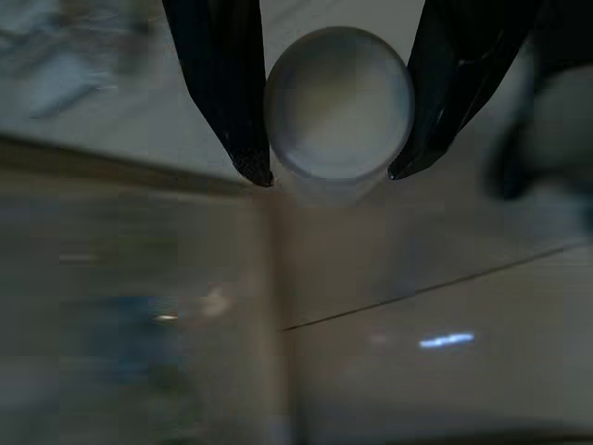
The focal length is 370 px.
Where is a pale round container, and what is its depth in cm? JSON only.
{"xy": [338, 102], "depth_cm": 8.5}
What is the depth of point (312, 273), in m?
0.856
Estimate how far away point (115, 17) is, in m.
0.868
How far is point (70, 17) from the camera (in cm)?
86.1
